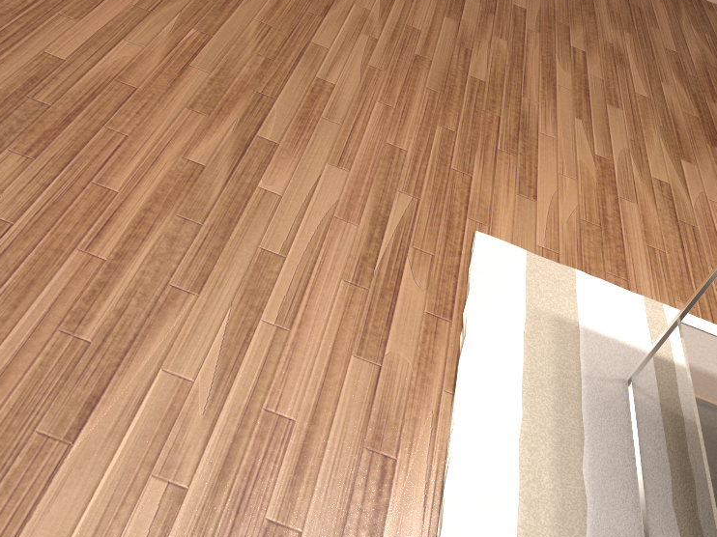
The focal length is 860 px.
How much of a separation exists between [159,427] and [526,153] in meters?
2.11

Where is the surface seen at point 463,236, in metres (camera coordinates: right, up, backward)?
(0.35, 0.11, -2.86)

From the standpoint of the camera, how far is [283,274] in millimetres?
2405

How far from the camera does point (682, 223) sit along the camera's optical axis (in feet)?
11.3

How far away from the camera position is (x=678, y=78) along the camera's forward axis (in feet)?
15.5

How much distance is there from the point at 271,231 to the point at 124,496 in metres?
1.02

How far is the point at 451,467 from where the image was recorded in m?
2.06

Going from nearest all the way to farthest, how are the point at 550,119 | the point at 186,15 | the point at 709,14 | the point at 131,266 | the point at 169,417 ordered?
the point at 169,417 → the point at 131,266 → the point at 186,15 → the point at 550,119 → the point at 709,14

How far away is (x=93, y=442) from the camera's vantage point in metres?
1.79

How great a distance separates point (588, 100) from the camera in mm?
4092

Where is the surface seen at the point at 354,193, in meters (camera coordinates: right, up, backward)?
(-0.02, 0.25, -2.84)

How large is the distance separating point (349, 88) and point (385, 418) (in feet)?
5.48

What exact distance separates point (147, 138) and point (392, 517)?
1443 millimetres

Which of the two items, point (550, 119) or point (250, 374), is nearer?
point (250, 374)

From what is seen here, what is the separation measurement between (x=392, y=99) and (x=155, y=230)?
1400 millimetres

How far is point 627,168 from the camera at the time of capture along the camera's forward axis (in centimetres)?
367

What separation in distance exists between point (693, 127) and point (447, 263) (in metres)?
2.17

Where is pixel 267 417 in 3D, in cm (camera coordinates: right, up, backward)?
(-21, -35, -200)

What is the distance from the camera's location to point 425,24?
4146 mm

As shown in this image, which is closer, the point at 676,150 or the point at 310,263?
the point at 310,263

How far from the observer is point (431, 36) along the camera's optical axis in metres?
4.06

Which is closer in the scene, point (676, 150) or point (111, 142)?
point (111, 142)

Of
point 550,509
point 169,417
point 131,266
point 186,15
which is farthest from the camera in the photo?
point 186,15
